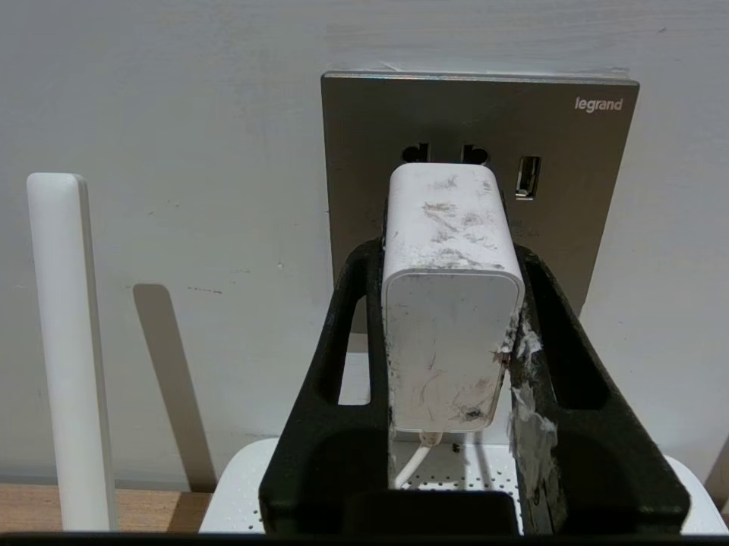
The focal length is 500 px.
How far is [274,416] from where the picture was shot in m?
0.22

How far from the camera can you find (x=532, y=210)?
0.16 meters

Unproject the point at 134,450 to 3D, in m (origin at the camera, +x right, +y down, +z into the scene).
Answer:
(-0.108, 0.085, 0.241)

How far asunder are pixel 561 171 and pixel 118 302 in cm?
17.0

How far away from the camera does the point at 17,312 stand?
0.677 feet

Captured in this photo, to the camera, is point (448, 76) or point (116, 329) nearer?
point (448, 76)

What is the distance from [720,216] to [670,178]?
0.02m

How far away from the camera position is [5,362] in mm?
221

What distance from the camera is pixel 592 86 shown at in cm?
13.7

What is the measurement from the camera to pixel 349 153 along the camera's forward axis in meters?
0.15

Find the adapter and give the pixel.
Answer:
(448, 302)

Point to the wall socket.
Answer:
[479, 121]

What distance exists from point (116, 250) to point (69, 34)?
0.07 m

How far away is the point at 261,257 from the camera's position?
0.18 metres

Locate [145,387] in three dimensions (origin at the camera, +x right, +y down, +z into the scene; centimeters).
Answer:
(-9.4, 5.0, 22.1)

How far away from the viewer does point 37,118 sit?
16.7 centimetres

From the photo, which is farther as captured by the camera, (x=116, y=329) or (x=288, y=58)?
(x=116, y=329)

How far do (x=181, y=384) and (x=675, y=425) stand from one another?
216 millimetres

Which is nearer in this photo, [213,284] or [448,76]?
[448,76]
